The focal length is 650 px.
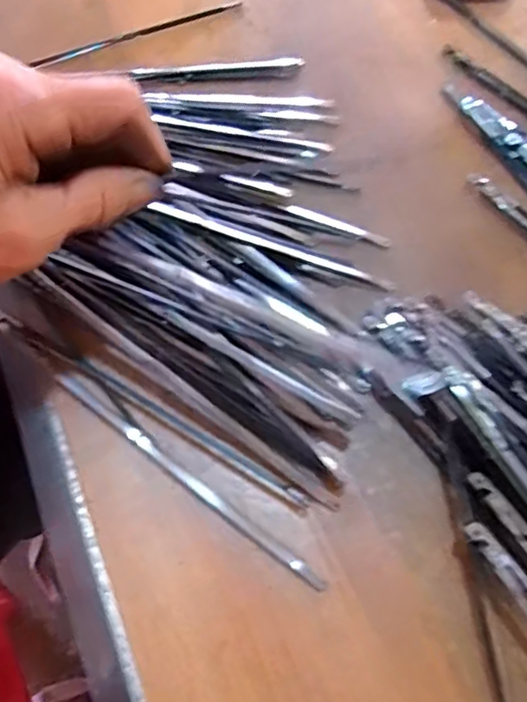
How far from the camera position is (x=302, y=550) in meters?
0.273

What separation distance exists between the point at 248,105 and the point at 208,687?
272mm

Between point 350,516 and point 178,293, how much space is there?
116 millimetres

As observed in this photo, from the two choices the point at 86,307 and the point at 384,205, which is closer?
the point at 86,307

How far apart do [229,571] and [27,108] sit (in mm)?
188

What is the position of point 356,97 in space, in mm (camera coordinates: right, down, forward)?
(53, -146, 361)

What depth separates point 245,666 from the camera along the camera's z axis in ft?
0.847

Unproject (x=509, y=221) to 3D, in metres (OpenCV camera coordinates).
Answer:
(0.124, -0.067, 0.336)

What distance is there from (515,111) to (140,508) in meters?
0.288

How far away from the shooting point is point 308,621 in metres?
0.265

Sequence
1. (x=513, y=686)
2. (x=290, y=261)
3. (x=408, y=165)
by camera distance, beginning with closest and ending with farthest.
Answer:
(x=513, y=686) < (x=290, y=261) < (x=408, y=165)

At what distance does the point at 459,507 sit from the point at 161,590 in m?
0.123

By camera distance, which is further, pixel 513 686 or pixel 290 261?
pixel 290 261

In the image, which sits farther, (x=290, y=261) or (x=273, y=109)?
(x=273, y=109)

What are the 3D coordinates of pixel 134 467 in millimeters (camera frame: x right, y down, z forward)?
(-54, 47, 278)

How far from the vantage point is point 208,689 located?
0.255 meters

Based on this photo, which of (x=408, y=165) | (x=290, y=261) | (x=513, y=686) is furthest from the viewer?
(x=408, y=165)

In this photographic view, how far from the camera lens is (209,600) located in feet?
0.871

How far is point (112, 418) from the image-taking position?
0.930 feet

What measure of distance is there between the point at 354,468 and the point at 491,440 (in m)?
0.055

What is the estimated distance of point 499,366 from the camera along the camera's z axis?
286 mm

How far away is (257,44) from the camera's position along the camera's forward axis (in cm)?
37.3

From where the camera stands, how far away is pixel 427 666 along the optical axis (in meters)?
0.264
